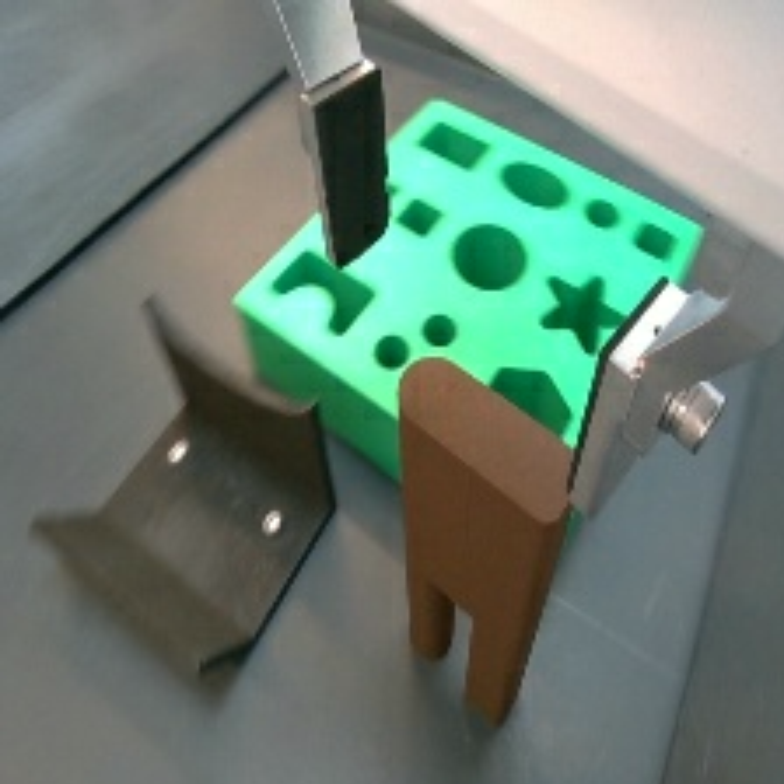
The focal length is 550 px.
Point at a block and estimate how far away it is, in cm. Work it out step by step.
Pixel: (505, 260)
Opposite edges: (354, 446), (549, 151)
Span in pixels = √((549 − 354)² + (446 − 151)²) = 354 px
Real span ≈ 23.3 cm
Depth = focal length × real span ÷ span in pixels = 550 × 23.3 ÷ 354 = 36.2 cm
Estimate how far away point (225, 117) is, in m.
0.52
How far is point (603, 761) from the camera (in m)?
0.27
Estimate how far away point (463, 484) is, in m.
0.17
